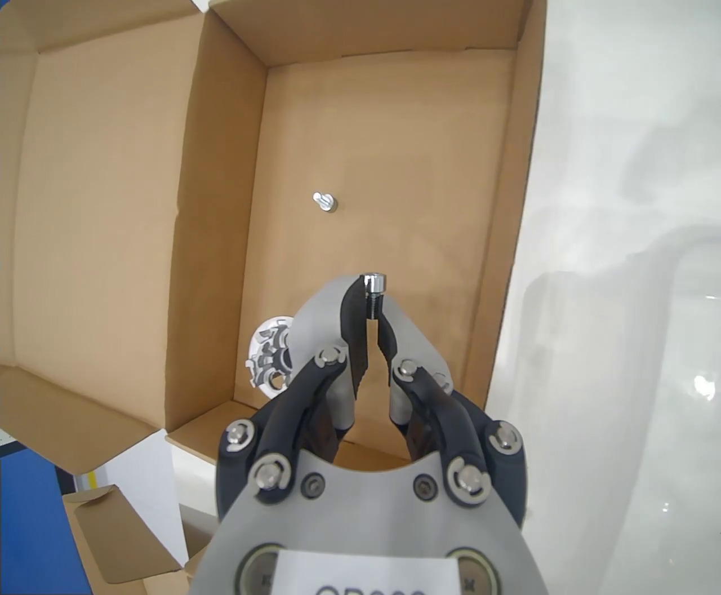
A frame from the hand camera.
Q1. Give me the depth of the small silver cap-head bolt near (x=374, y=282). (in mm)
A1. 124

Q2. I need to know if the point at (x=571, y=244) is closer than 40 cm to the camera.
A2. yes

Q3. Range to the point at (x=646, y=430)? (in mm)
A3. 160

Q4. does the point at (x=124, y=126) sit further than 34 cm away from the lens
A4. no

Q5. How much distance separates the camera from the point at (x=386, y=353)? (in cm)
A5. 11.1

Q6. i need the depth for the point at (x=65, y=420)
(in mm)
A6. 190

